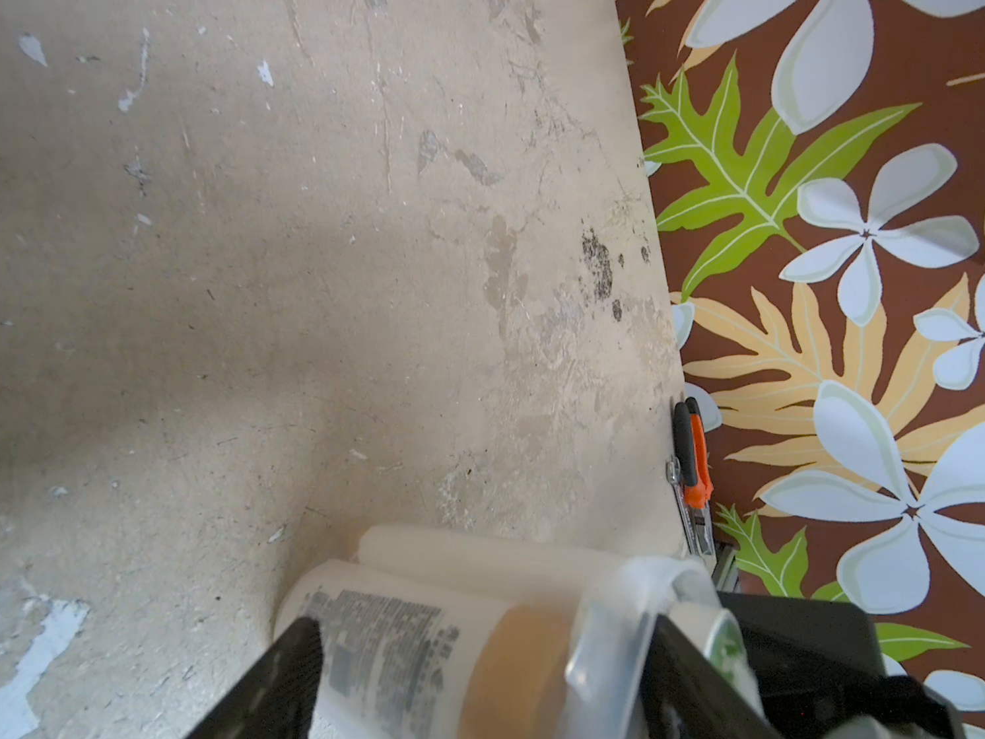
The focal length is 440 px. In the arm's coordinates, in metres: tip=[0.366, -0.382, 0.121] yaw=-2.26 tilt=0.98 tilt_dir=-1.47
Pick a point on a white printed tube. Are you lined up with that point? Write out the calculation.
White printed tube: at (389, 652)
Where the gripper would land, going straight down: (276, 568)
Error right in the image ≈ 0.003 m
Error up in the image ≈ -0.012 m
Image right, in the arm's axes = (cos(yaw), sin(yaw)) = (cos(-2.26), sin(-2.26)) = (-0.636, -0.772)
Image up, in the arm's axes = (-sin(yaw), cos(yaw)) = (0.772, -0.636)
Move = error right * image right + error up * image up = 0.003 * (-0.636, -0.772) + (-0.012) * (0.772, -0.636) = (-0.011, 0.005) m
New position = tip + move = (0.366, -0.382) + (-0.011, 0.005) = (0.355, -0.377) m
Distance to move = sqrt((-0.011)^2 + 0.005^2) = 0.012 m
Lined up (within 0.02 m)? 0.012 < 0.02, so yes
